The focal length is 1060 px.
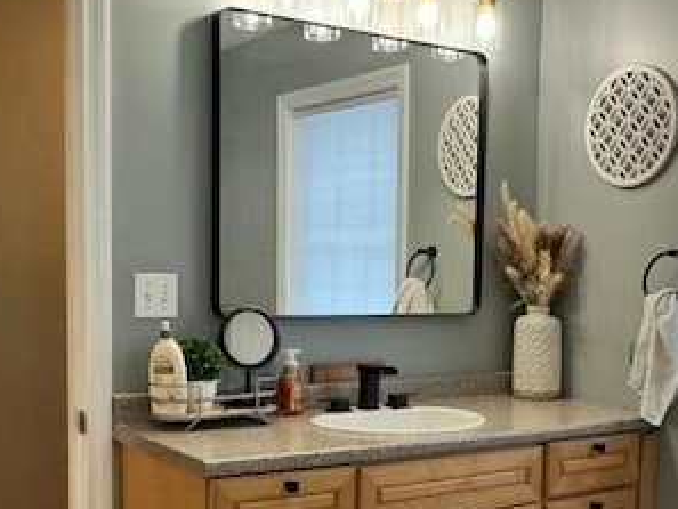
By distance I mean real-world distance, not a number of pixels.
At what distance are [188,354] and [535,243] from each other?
114 centimetres

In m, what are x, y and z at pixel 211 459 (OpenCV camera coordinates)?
(-0.26, 0.43, 2.18)

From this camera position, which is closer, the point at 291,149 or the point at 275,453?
the point at 275,453

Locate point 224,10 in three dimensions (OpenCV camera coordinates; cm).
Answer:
(-28, -61, 277)

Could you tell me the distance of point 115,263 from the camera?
2.62 metres

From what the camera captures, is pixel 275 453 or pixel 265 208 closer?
pixel 275 453

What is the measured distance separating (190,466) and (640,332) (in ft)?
4.40

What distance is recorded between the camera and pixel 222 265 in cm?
275

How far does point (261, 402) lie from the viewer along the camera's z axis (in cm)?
278

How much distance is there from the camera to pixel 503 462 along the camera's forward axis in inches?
102

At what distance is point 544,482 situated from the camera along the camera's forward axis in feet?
8.77

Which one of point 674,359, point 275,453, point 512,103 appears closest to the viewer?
point 275,453

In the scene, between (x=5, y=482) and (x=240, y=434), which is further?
(x=5, y=482)

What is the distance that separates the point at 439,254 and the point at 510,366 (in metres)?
0.46

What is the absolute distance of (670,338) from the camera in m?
2.74

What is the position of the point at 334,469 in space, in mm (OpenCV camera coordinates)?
(-11, 477, 2326)

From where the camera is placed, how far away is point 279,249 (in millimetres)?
2839

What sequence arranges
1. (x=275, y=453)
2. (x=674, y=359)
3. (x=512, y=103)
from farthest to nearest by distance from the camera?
1. (x=512, y=103)
2. (x=674, y=359)
3. (x=275, y=453)

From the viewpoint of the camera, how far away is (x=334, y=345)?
2.96 meters

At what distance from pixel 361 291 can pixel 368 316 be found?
3.1 inches

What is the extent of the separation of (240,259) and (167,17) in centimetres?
62

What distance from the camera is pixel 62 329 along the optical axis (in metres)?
3.89

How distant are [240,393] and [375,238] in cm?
60
